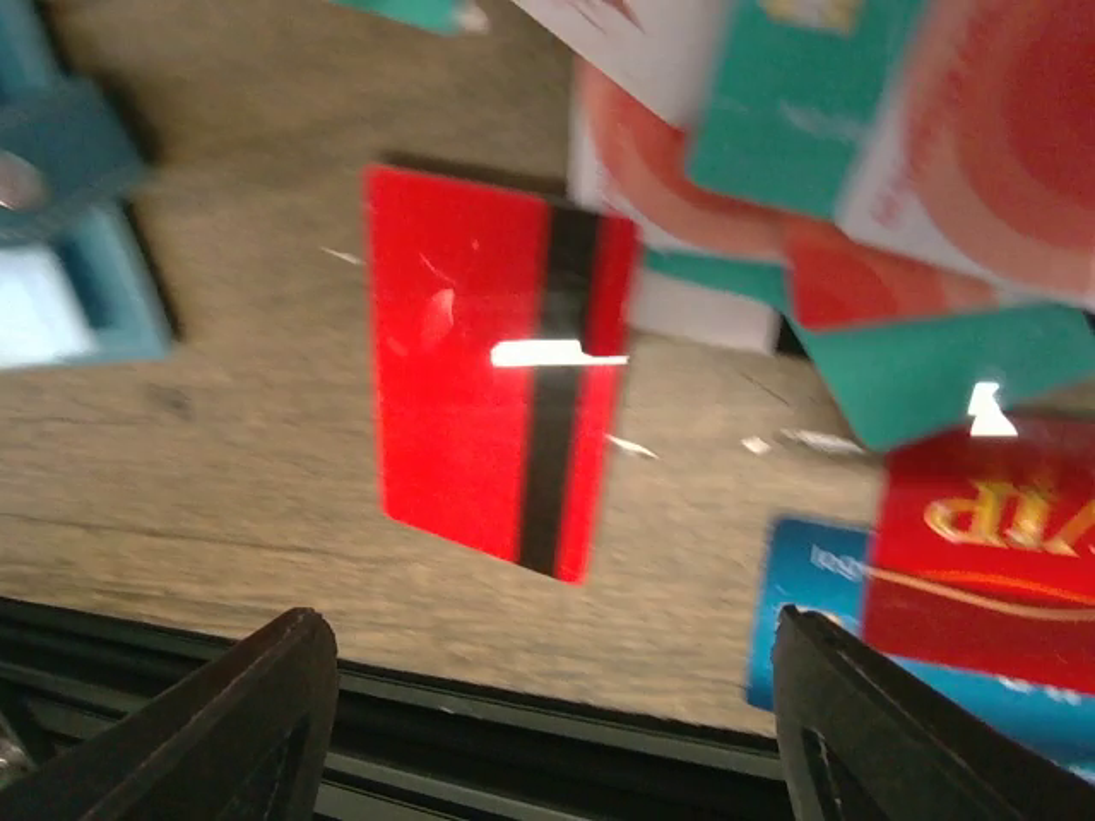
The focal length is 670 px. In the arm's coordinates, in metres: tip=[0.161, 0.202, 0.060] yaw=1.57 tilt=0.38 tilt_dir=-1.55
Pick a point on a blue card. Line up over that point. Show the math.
Blue card: at (803, 568)
Where the gripper would land: (645, 480)
Gap right in the picture ≈ 0.033 m
Gap up in the picture ≈ -0.013 m
Picture right, in the arm's axes = (cos(yaw), sin(yaw)) = (cos(1.57), sin(1.57)) = (0.001, 1.000)
Picture up, in the arm's axes = (-sin(yaw), cos(yaw)) = (-1.000, 0.001)
Move = gap right * picture right + gap up * picture up = 0.033 * (0.001, 1.000) + (-0.013) * (-1.000, 0.001) = (0.013, 0.033) m
Target = tip + move = (0.161, 0.202) + (0.013, 0.033) = (0.174, 0.235) m
Distance to move = sqrt(0.013^2 + 0.033^2) = 0.035 m
Lined up to begin with (within 0.02 m)? 0.035 >= 0.02, so no
